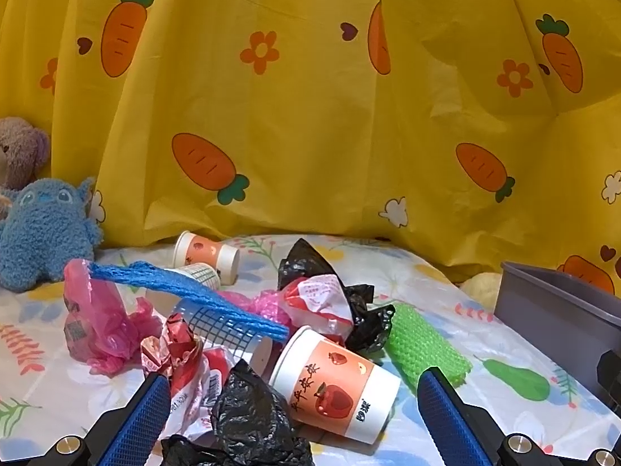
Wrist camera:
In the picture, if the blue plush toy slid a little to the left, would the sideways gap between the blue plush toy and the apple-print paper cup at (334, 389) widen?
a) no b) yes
b

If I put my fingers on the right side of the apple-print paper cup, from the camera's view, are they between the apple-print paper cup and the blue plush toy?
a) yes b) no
b

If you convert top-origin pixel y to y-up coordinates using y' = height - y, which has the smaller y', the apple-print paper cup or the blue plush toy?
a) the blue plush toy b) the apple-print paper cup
b

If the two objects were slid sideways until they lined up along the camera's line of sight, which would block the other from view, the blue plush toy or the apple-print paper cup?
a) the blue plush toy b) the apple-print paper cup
b

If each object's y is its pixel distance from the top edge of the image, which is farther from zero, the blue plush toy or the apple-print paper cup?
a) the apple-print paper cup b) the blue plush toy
a

